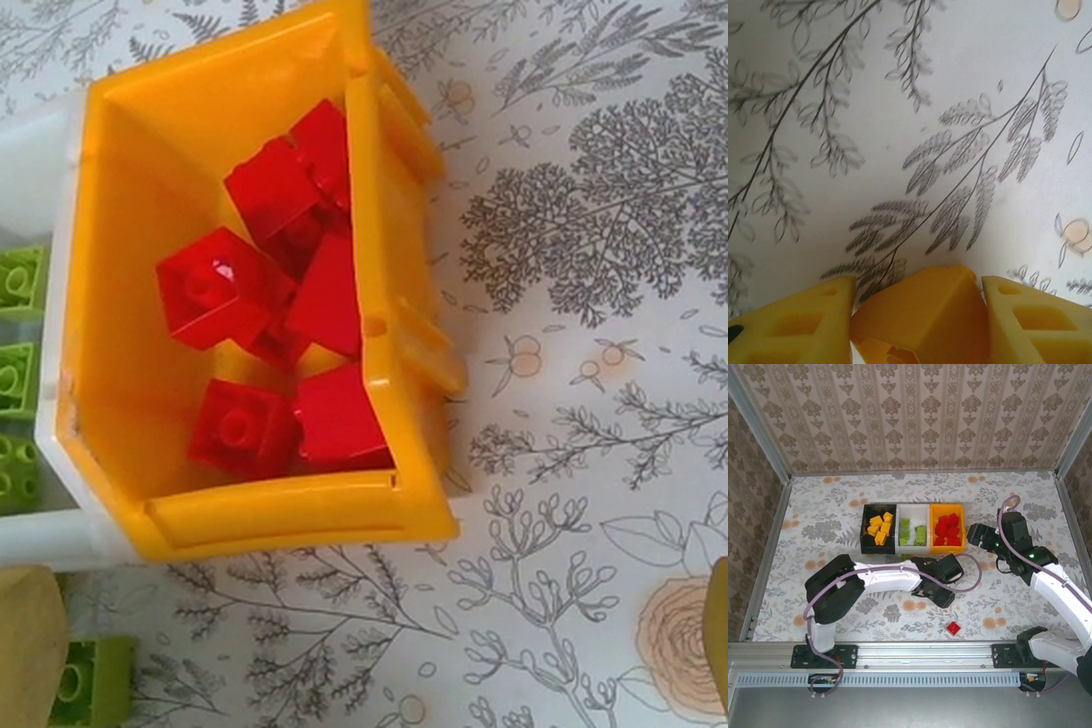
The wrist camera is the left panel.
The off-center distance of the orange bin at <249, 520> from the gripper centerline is 0.042 m left.
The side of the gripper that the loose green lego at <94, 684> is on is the left.
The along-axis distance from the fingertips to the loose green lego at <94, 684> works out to 0.133 m.
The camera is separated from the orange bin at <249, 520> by 0.262 m.
